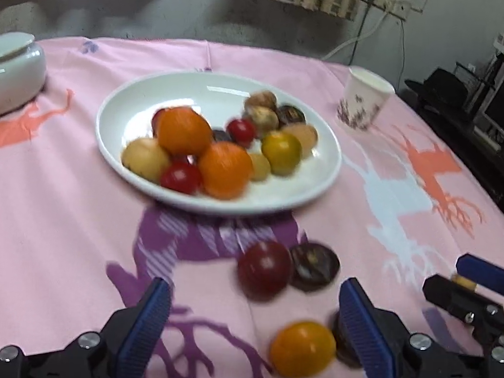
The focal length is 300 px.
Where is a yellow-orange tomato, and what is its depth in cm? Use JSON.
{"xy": [303, 350], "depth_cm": 15.3}
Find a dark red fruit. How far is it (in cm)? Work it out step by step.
Position in the image: (265, 269)
Edge pixels: (239, 282), (290, 257)
Span in the image = sqrt((290 - 239)^2 + (282 - 257)^2) = 57 px
Actual span ≈ 3.7 cm
Depth = focal length * actual span / span in the image = 300 * 3.7 / 57 = 19.5 cm
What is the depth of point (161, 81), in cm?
34.1
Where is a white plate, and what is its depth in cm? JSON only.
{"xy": [205, 89], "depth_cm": 37.1}
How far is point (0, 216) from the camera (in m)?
0.18
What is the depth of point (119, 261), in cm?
19.2
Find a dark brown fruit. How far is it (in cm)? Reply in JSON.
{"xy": [315, 267], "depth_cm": 21.0}
